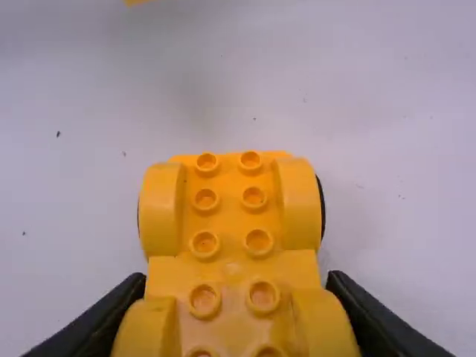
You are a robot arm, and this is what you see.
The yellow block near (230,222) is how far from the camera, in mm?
92

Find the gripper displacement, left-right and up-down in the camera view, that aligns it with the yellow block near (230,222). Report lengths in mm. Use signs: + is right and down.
[-3, -21]

